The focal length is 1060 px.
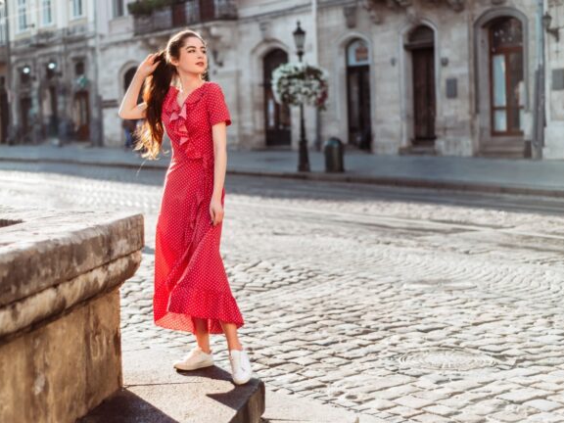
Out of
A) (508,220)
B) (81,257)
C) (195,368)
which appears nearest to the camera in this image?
(81,257)

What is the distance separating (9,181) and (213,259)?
734 inches

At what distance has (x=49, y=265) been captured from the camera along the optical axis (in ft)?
9.83

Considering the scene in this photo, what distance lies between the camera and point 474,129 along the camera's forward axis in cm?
2591

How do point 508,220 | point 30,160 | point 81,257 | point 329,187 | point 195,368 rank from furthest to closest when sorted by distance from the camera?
point 30,160 > point 329,187 > point 508,220 > point 195,368 > point 81,257

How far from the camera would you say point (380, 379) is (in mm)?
5168

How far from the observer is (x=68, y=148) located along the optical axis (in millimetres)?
41217

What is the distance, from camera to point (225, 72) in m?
34.3

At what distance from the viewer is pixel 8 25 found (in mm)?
28838

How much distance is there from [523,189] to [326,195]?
303 cm

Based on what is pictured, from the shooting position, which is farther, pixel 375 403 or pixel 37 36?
pixel 37 36

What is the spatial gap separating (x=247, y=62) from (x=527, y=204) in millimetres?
19915

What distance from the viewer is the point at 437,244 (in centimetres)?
1028

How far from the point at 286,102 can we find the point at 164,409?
18.3 meters

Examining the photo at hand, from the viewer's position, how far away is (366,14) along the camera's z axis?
2871 centimetres

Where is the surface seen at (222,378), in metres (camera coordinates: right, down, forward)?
(-0.24, 0.68, 4.30)

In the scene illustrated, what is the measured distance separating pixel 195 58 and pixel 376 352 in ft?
6.58

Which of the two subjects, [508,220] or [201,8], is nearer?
[508,220]

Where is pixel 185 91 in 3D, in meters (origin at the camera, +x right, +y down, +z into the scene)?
(-0.43, -0.53, 4.67)

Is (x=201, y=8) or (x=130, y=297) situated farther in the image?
(x=201, y=8)

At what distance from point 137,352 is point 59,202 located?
1197 cm

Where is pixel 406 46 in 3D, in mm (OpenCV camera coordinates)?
(3266, -4318, 27680)

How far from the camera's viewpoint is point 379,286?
309 inches
